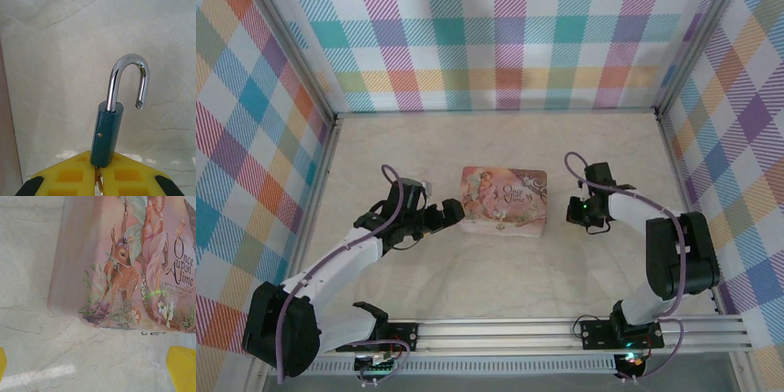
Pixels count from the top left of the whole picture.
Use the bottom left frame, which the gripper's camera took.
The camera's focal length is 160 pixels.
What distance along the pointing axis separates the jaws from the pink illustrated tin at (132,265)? The pink illustrated tin at (132,265): 8.2 cm.
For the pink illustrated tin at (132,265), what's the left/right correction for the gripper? Just about 4.5 cm to the right.
